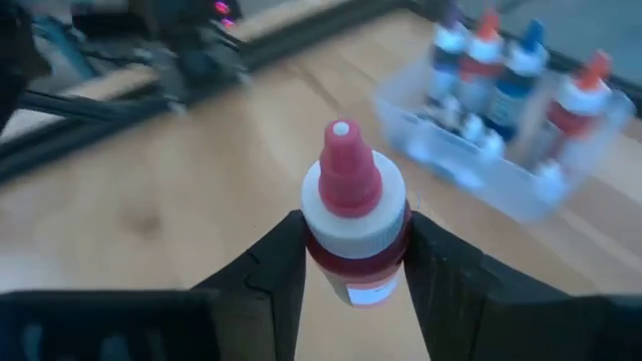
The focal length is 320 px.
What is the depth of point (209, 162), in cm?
39.0
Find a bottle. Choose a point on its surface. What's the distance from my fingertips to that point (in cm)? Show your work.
Where the fingertips would meet: pixel (351, 234), depth ≈ 10.9 cm
Bottle: pixel (355, 210), depth ≈ 8.0 cm
Forward = object depth − fingertip depth = 8.0 − 10.9 = -2.9 cm
Right of the fingertips ≈ -0.2 cm
Down from the fingertips ≈ -1.1 cm
Distance = √(forward² + right² + down²) = √((-2.9)² + (-0.2)² + (-1.1)²) = 3.1 cm
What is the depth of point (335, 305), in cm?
26.1
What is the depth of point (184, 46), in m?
0.44
